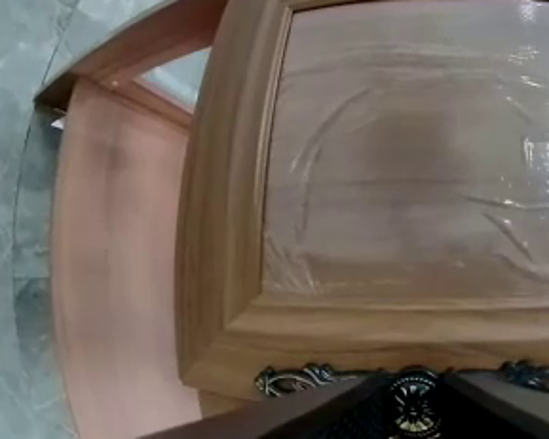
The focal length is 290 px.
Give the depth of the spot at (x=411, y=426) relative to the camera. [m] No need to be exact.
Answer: 0.08m
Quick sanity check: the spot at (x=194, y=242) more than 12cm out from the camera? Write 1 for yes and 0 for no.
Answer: 1
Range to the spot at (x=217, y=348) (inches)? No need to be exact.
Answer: 6in
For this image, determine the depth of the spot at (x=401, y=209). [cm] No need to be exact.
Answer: 12cm
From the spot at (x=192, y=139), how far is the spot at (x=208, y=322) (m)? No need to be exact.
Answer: 0.10m
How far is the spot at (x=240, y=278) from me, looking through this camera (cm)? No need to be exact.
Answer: 15cm
